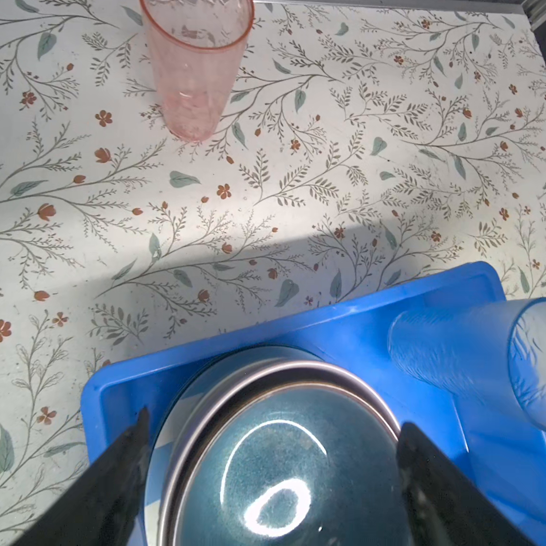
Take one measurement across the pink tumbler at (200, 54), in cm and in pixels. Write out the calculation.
Actual size ≈ 7.2 cm
Edges: (149, 54), (242, 54)
Size in the image = 242 − 149 = 93 px
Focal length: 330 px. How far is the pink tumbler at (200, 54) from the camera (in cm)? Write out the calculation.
Depth = focal length × actual size / size in the image = 330 × 7.2 / 93 = 25.5 cm
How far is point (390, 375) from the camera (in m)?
0.36
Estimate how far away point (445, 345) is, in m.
0.27
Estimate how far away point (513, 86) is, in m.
0.52
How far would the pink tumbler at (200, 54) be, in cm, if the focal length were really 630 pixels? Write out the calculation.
Depth = focal length × actual size / size in the image = 630 × 7.2 / 93 = 48.8 cm
